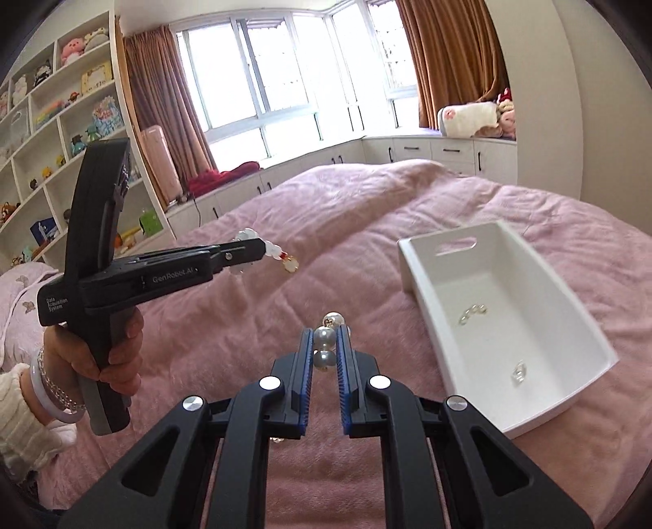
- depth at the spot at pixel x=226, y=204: 155 cm
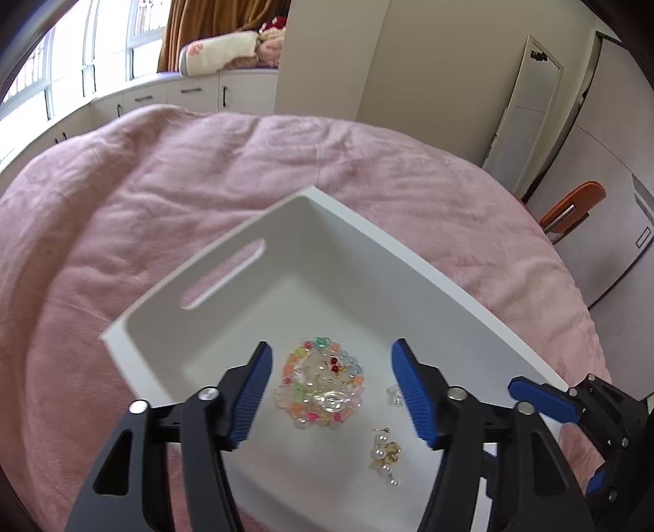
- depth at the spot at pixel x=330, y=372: 21 cm
